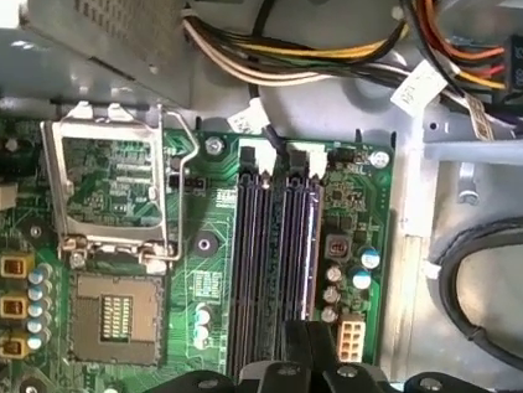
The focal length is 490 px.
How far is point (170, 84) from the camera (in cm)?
17.7
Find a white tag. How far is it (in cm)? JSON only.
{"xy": [424, 84], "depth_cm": 18.7}
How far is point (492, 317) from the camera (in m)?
0.24
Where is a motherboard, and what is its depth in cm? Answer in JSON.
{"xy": [113, 253], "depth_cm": 21.6}
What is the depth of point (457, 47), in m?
0.20
